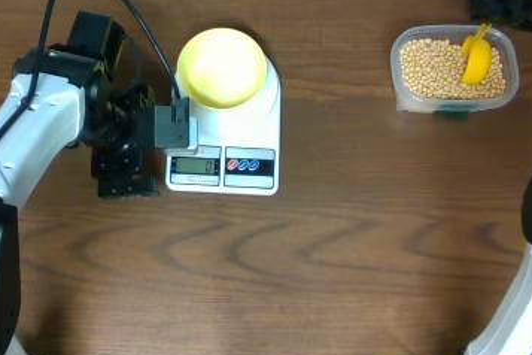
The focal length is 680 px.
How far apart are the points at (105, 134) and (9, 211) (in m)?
0.292
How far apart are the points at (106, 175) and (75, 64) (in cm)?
18.6
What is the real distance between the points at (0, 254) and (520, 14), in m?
0.623
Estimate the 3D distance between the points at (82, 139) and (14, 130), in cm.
20.1
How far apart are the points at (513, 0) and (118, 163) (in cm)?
47.1
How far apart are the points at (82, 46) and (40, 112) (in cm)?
15.5
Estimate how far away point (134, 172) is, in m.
0.776
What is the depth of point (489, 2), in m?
0.771
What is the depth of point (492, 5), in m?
0.771
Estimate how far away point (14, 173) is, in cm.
50.9
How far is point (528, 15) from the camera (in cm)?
76.6
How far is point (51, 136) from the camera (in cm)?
58.0
